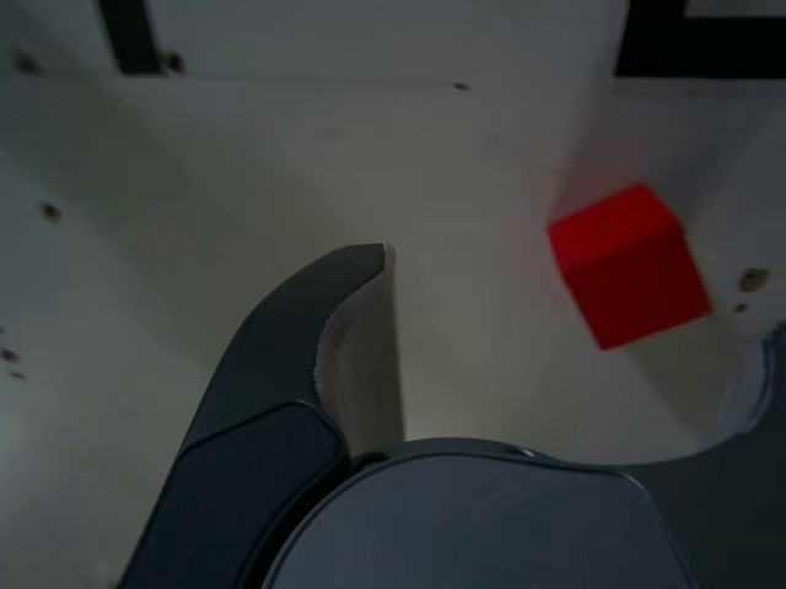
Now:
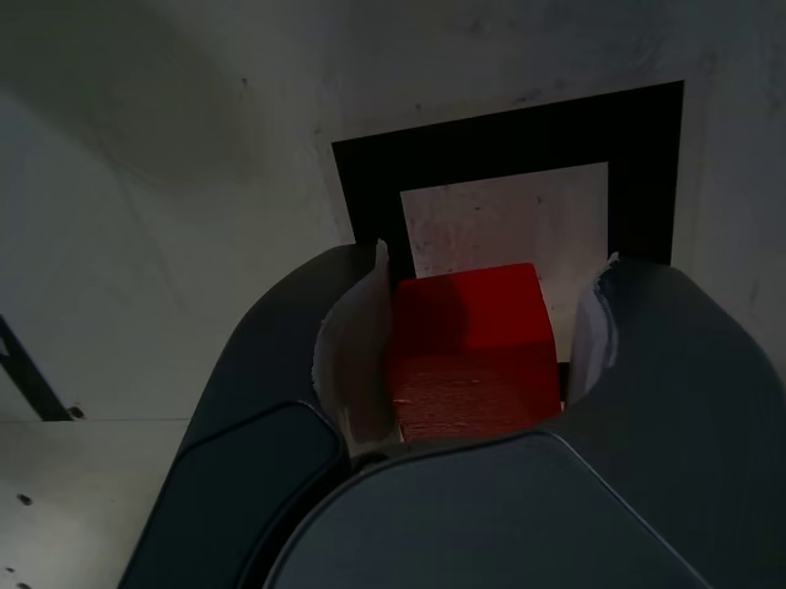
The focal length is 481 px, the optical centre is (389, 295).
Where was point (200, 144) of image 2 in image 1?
out of view
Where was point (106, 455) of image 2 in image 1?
[203, 141]
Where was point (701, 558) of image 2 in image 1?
on the gripper
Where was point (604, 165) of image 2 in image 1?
out of view
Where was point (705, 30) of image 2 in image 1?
out of view
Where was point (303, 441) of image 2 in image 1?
on the gripper
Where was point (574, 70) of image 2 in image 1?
out of view
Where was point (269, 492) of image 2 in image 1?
on the gripper
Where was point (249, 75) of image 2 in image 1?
out of view
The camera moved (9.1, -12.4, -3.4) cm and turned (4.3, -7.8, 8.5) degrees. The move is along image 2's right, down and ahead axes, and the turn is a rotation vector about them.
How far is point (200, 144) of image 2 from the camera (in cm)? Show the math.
In image 1: out of view, so can't triangulate
Depth ≈ 15.5 cm
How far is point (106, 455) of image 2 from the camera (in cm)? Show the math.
In image 1: (203, 141)
Lens distortion: small
Without the rotation = (203, 141) rotated by (-4.3, 7.8, -8.5) degrees = (261, 208)
Shift in y = 208 - 455 = -247 px
Pixels from centre = 208 - 295 = -87 px
Depth = (focal length * move down - pixels from centre * move ahead) / shift = (481 * (-12.4) - (-87) * (-3.4)) / (-247) = (-5964.4 - 295.8) / (-247) = -6260.2 / (-247) = 25.3 cm
